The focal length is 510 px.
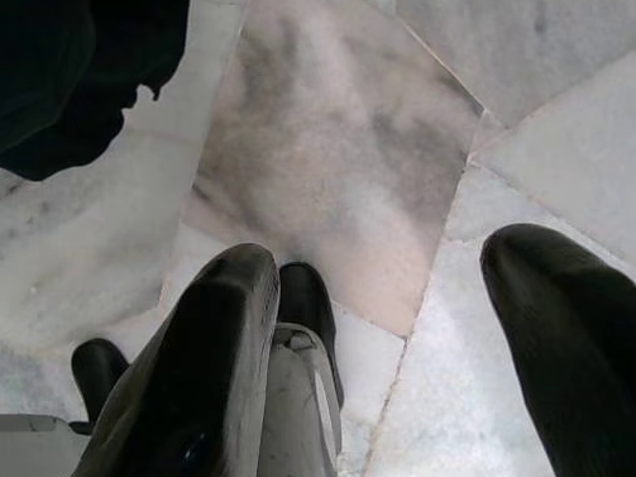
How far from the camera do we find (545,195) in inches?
24.30

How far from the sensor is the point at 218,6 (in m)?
0.620

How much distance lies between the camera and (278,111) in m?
0.623

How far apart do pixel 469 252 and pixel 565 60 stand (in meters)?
0.254

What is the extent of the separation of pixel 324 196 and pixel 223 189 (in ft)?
0.412

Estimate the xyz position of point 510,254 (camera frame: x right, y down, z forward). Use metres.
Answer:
(0.034, 0.003, 0.092)

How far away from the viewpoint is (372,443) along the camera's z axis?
641 mm

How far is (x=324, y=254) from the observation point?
629 mm

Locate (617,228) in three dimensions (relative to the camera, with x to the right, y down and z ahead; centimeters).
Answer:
(35.6, -1.2, 61.9)

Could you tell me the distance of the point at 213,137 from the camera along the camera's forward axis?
628 mm

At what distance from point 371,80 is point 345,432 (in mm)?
432

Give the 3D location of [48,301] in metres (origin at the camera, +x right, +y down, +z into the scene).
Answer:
(-0.345, 0.081, 0.645)

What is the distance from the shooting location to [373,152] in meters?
0.620

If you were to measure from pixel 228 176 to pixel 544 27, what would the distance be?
16.47 inches

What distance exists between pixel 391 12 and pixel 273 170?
237mm

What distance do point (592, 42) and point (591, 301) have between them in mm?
654

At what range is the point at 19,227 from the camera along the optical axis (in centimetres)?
64.3

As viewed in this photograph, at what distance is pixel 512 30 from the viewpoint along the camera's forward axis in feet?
1.996
